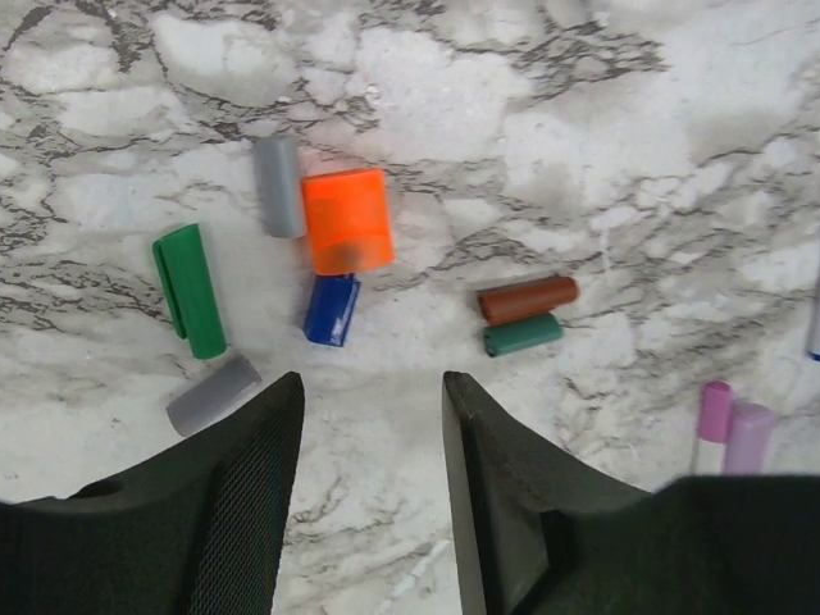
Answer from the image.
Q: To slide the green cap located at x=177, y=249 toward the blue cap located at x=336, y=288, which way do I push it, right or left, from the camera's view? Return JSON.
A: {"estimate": "right"}
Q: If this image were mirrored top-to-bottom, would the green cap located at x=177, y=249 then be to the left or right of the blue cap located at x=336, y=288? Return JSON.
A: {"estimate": "left"}
